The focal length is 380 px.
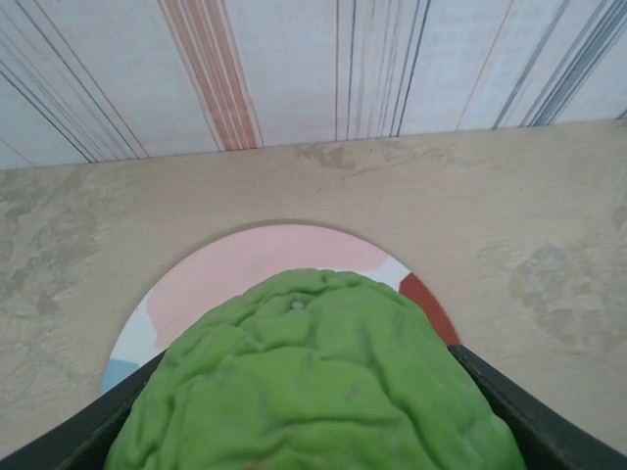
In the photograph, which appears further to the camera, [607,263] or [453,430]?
[607,263]

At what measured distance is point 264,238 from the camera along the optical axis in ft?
0.993

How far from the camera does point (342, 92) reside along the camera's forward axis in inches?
11.47

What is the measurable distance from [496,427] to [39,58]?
1.035 feet

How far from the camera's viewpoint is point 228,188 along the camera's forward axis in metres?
0.330

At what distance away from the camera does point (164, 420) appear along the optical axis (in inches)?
2.52

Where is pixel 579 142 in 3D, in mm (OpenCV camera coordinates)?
(236, -79, 330)

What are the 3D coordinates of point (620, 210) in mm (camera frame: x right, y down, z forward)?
(250, -18, 303)

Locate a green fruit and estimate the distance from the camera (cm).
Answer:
(313, 362), 6.6 cm

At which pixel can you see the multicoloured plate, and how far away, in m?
(284, 259), 0.296 m

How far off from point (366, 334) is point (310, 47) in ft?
0.758

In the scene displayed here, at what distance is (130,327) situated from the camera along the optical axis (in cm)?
27.9

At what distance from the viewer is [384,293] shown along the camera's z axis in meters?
0.083

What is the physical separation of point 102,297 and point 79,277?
2.8 cm

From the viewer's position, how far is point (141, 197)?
331mm

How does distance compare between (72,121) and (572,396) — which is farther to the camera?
(72,121)

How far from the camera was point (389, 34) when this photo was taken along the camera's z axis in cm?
24.8

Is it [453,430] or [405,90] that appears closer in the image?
[453,430]

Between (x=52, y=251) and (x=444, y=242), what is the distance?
32.1 centimetres
